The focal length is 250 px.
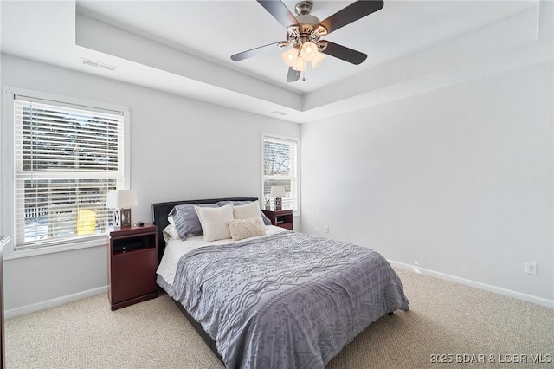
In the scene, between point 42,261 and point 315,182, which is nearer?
point 42,261

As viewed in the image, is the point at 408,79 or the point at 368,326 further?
the point at 408,79

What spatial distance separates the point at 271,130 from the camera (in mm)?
4684

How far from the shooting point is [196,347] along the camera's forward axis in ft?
6.57

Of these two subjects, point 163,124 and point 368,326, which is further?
point 163,124

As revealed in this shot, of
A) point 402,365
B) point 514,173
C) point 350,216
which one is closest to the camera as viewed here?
point 402,365

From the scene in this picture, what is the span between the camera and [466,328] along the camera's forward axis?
222 centimetres

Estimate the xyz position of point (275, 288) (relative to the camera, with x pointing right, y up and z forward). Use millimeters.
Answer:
(-9, -692, 1652)

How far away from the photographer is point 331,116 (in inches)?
180

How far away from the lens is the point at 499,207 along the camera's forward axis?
2.90 metres

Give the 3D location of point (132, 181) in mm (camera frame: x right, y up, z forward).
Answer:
(-1805, 38, 3102)

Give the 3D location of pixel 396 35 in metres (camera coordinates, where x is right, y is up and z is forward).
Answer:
(1.24, 1.55, 2.60)

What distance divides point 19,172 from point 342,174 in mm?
4212

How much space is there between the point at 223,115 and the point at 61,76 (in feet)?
6.45

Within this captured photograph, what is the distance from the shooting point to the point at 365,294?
2029 millimetres

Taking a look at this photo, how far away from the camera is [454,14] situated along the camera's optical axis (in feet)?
7.48

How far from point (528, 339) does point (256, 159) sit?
3.84 meters

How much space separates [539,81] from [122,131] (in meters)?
4.71

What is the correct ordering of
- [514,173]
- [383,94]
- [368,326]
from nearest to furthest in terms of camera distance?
1. [368,326]
2. [514,173]
3. [383,94]

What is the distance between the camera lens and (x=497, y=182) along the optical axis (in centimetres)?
290

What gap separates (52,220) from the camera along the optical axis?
2.66 meters

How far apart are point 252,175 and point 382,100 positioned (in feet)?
7.83

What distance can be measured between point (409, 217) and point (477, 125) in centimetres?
144
